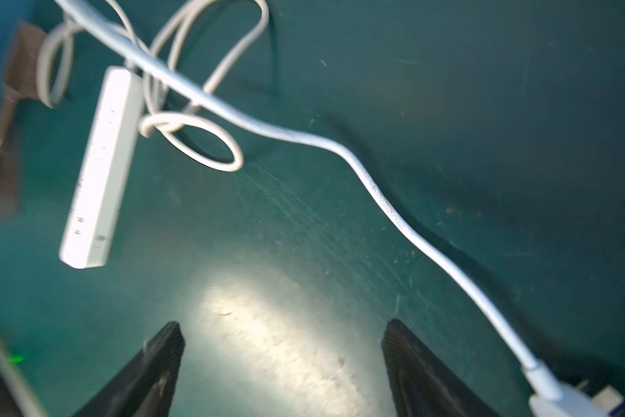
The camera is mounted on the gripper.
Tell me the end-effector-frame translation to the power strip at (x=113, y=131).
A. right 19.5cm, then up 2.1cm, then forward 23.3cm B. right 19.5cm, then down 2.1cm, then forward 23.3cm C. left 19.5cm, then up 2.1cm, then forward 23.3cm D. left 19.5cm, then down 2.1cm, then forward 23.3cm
C
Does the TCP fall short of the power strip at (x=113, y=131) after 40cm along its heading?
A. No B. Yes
A
